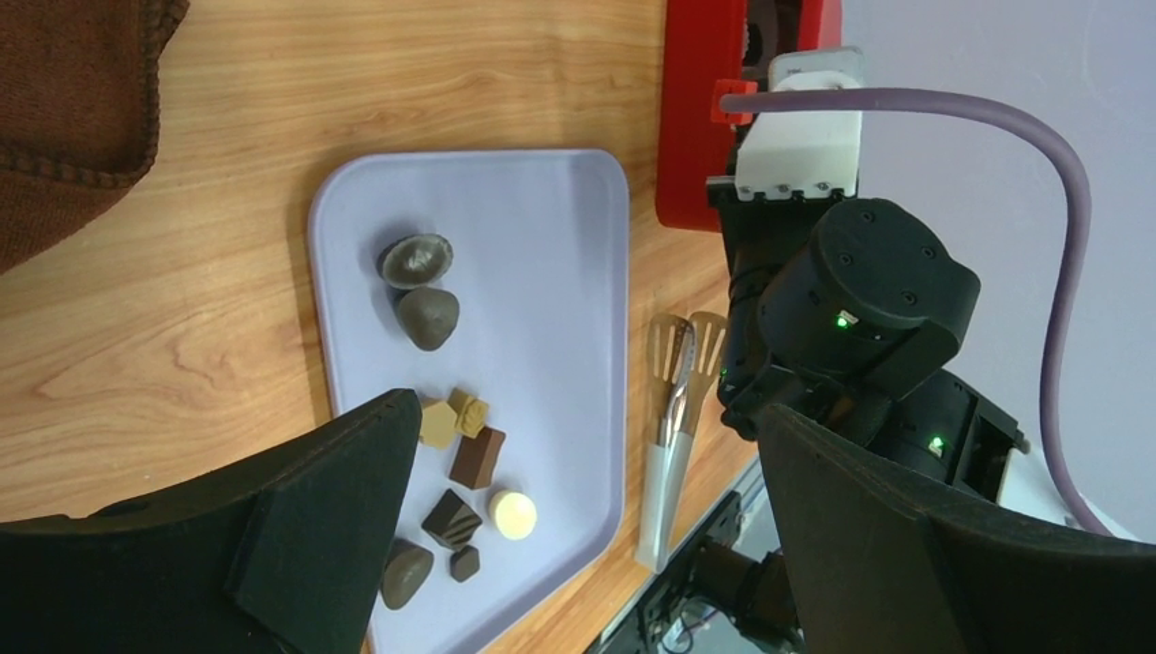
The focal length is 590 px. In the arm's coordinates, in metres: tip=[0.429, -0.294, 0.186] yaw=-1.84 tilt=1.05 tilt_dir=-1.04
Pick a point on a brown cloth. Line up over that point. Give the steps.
Brown cloth: at (82, 47)
Where the gripper would land: (289, 322)
Error right in the picture ≈ -0.064 m
Error up in the picture ≈ 0.093 m
Picture right, in the arm's axes = (cos(yaw), sin(yaw)) = (cos(-1.84), sin(-1.84)) = (-0.266, -0.964)
Picture up, in the arm's axes = (-sin(yaw), cos(yaw)) = (0.964, -0.266)
Move = error right · picture right + error up · picture up = -0.064 · (-0.266, -0.964) + 0.093 · (0.964, -0.266) = (0.107, 0.037) m
Goal = tip + move = (0.429, -0.294) + (0.107, 0.037) = (0.536, -0.257) m
Length of the move = √(0.107² + 0.037²) = 0.113 m
Lined up before moving (within 0.02 m)? 0.113 ≥ 0.02, so no
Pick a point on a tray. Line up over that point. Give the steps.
Tray: at (528, 210)
Where the gripper would land: (289, 322)
Error right in the picture ≈ 0.141 m
Error up in the picture ≈ 0.049 m
Picture right, in the arm's axes = (cos(yaw), sin(yaw)) = (cos(-1.84), sin(-1.84)) = (-0.266, -0.964)
Picture up, in the arm's axes = (-sin(yaw), cos(yaw)) = (0.964, -0.266)
Move = error right · picture right + error up · picture up = 0.141 · (-0.266, -0.964) + 0.049 · (0.964, -0.266) = (0.010, -0.149) m
Goal = tip + move = (0.429, -0.294) + (0.010, -0.149) = (0.439, -0.443) m
Length of the move = √(0.010² + (-0.149)²) = 0.149 m
Lined up before moving (within 0.02 m)? 0.149 ≥ 0.02, so no
